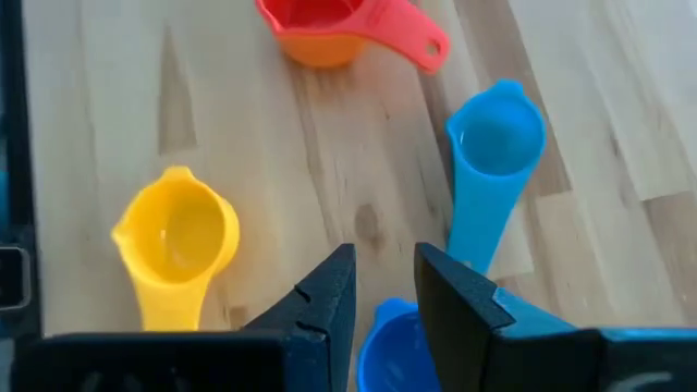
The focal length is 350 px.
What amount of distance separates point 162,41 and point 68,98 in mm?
90

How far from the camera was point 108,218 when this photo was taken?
0.27 m

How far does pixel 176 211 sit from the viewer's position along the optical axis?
252mm

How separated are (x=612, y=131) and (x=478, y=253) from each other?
14.3 cm

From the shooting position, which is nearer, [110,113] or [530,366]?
[530,366]

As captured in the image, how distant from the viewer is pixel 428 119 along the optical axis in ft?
0.89

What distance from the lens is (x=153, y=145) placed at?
278 mm

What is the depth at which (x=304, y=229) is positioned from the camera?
10.33 inches

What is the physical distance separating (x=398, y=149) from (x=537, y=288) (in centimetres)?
14.0

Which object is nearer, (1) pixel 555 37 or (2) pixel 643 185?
(2) pixel 643 185

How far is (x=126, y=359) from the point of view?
0.04m

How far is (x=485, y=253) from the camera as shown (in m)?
0.24

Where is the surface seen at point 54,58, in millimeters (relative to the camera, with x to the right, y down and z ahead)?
(-253, -118, 295)

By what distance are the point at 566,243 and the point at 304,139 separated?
8.16 inches

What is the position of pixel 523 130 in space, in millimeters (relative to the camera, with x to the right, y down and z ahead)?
(115, -46, 241)

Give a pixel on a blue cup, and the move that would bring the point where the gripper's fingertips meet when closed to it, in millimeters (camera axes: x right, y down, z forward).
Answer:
(391,340), offset (12, 69, 107)

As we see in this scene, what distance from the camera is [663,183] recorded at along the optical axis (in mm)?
256

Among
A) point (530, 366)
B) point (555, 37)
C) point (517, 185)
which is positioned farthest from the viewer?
point (555, 37)
